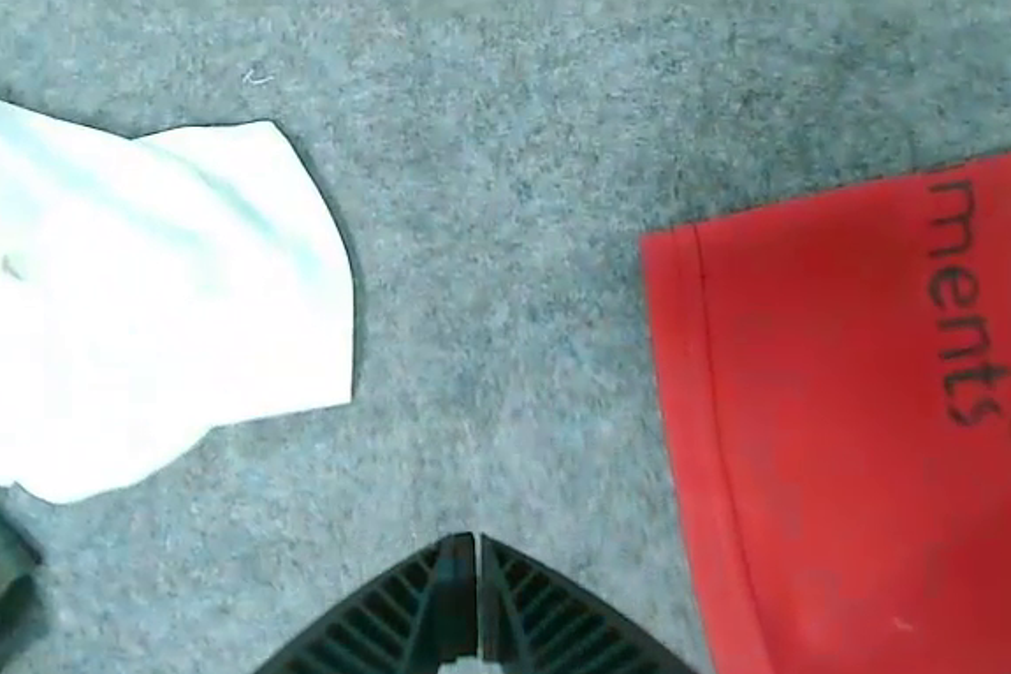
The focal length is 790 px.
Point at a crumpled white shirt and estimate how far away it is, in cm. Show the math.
Location: (138, 333)
Edge pixels: (157, 134), (157, 470)
Span in the image = 470 − 134 = 336 px
Real span ≈ 11.0 cm
Depth = focal length × real span ÷ span in the image = 790 × 11.0 ÷ 336 = 25.9 cm
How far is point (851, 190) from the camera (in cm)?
22.4
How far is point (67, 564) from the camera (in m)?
0.277
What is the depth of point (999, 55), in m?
0.223
